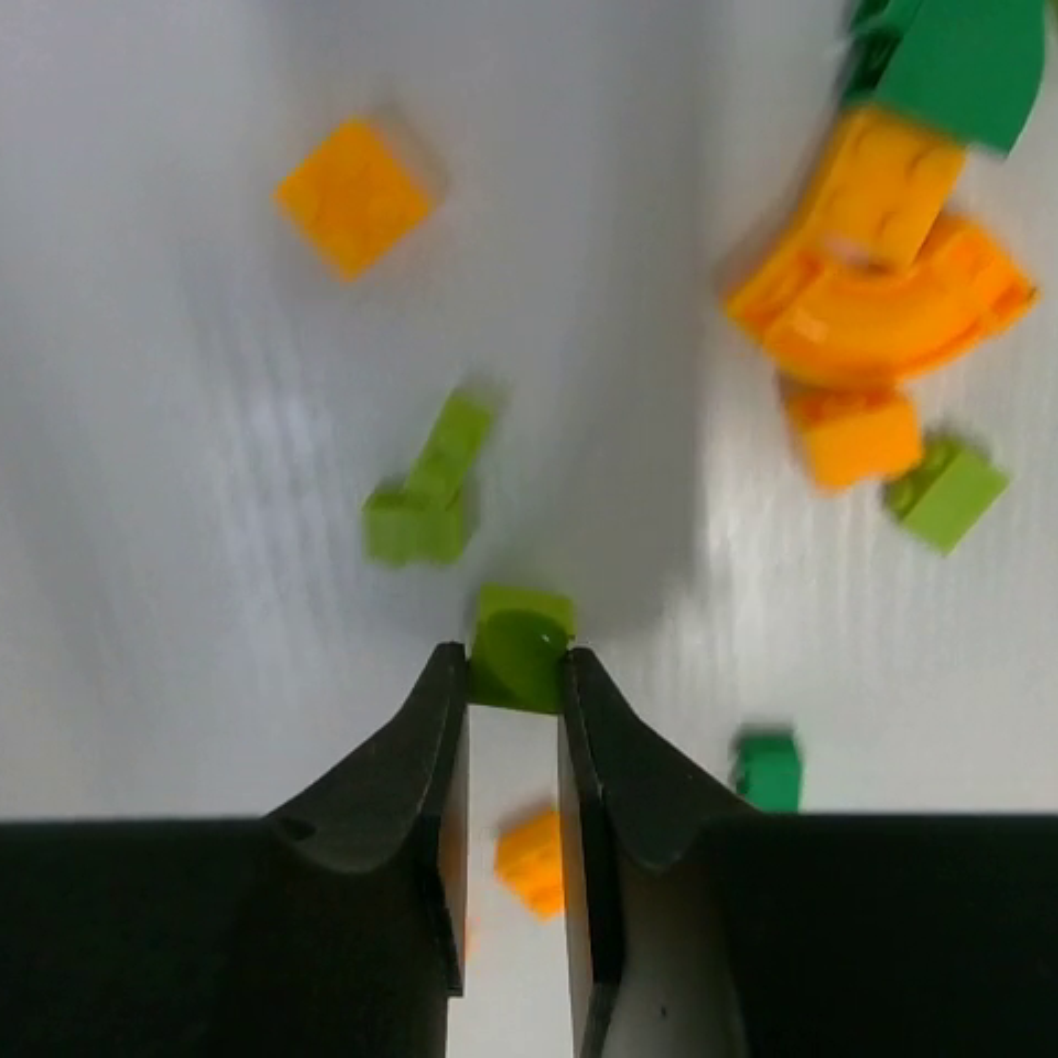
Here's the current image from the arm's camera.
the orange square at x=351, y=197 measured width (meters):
0.017
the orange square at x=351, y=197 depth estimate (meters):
0.120
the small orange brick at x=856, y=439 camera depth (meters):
0.125
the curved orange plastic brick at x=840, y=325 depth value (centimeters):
12.5
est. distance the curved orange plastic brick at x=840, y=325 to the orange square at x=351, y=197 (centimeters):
7.2
